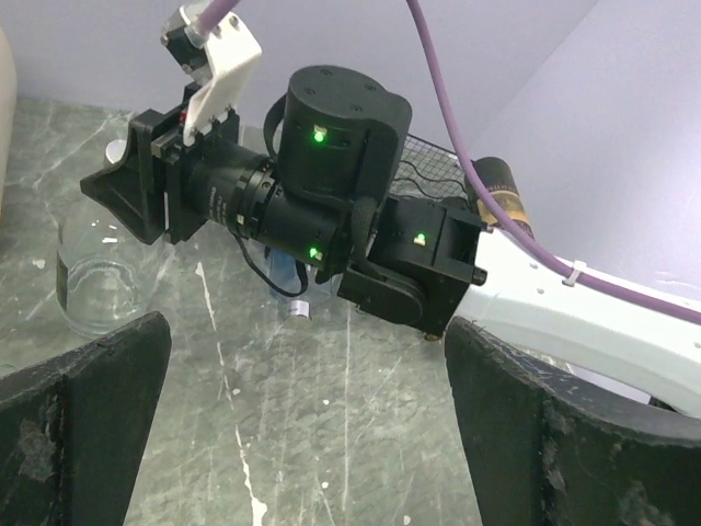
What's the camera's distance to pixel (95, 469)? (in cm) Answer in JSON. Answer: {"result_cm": 9.8}
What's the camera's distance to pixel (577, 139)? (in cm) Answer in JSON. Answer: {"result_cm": 87.3}
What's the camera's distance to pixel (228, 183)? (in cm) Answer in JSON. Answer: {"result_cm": 30.1}
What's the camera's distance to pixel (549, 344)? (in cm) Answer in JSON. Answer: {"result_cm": 30.2}
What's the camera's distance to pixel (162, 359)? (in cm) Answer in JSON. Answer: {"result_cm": 14.1}
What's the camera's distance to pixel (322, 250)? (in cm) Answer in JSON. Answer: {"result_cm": 29.8}
